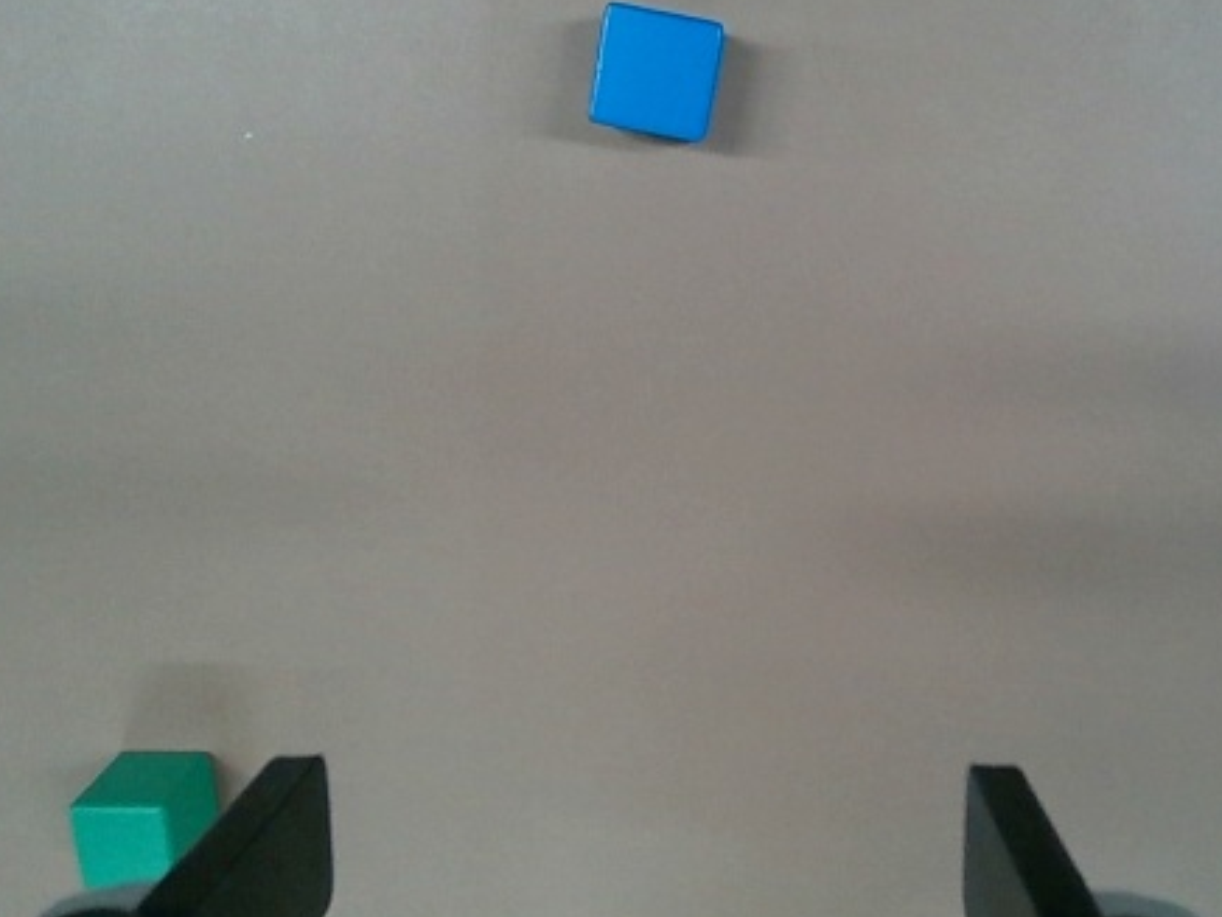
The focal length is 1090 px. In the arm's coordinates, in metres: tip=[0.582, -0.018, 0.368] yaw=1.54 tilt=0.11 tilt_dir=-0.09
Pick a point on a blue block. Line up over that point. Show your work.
Blue block: at (657, 68)
Going straight down, the gripper lands at: (704, 349)
Error right in the picture ≈ -0.016 m
Error up in the picture ≈ 0.128 m
Picture right, in the arm's axes = (cos(yaw), sin(yaw)) = (cos(1.54), sin(1.54)) = (0.031, 1.000)
Picture up, in the arm's axes = (-sin(yaw), cos(yaw)) = (-1.000, 0.031)
Move = error right × picture right + error up × picture up = -0.016 × (0.031, 1.000) + 0.128 × (-1.000, 0.031) = (-0.128, -0.012) m
Goal = tip + move = (0.582, -0.018) + (-0.128, -0.012) = (0.454, -0.030) m
Distance to move = √((-0.128)² + (-0.012)²) = 0.129 m
Lined up already (within 0.02 m)? 0.129 ≥ 0.02, so no
